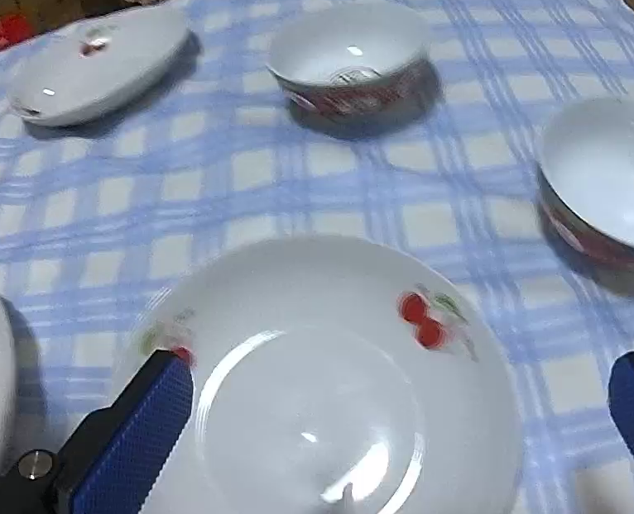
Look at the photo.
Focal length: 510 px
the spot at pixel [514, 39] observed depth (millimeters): 374
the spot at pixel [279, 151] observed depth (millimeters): 320
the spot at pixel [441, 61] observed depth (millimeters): 365
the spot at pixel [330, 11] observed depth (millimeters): 355
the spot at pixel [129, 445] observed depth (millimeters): 87
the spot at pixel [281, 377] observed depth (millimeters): 246
